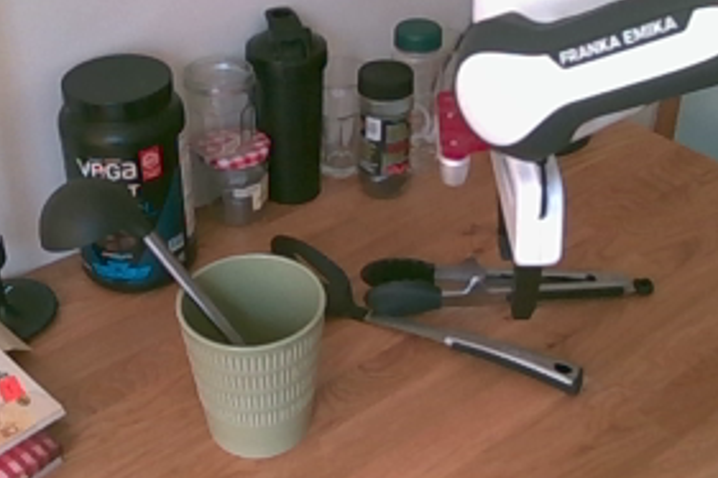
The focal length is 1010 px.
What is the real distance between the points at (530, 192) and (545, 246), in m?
0.05
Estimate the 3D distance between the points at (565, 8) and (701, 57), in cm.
13.9
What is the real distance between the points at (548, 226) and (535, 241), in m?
0.02
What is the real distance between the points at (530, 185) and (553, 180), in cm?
1.8
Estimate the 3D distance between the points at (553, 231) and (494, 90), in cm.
17.0
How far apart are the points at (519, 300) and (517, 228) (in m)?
0.12
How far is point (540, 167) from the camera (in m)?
0.75
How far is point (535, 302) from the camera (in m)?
0.86
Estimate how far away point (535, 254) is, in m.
0.78
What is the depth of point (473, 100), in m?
0.66
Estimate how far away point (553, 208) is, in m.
0.76
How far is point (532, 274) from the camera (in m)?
0.84
